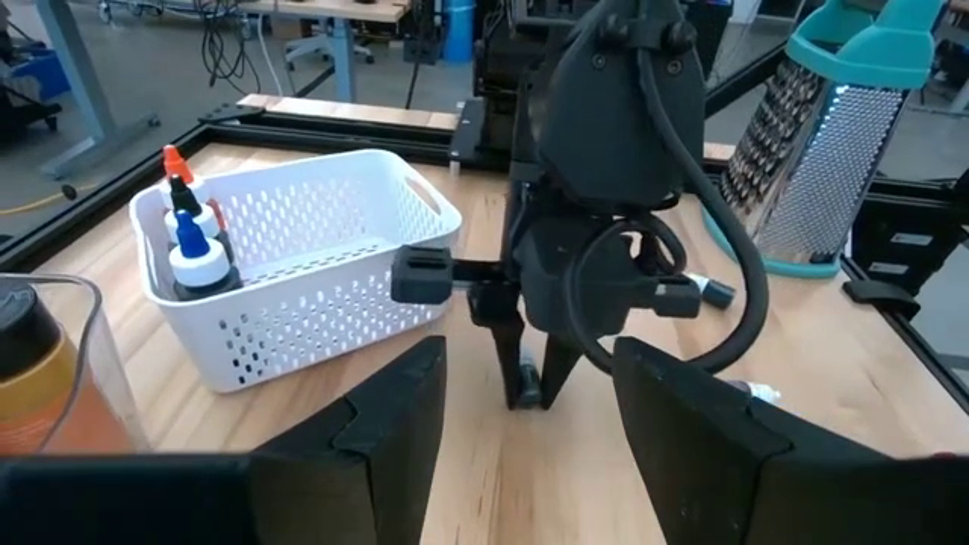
Q1. How far must the arm move sideways so the gripper is aligned with the blue-capped bottle seen at (206, 274)?
1. 16.3 centimetres to the left 2. 16.3 centimetres to the right
A1. 1

Q2. Is the cap seen at (28, 324) to the gripper's left or to its right?
1. left 2. right
A2. 1

Q3. gripper pushed 10 centimetres where it points... still short of the basket seen at (321, 212)?
1. No 2. Yes
A3. 2

Q4. Tool tip moves 9.4 centimetres along its heading. Still short of the blue-capped bottle seen at (206, 274) afterwards?
1. No 2. Yes
A4. 2

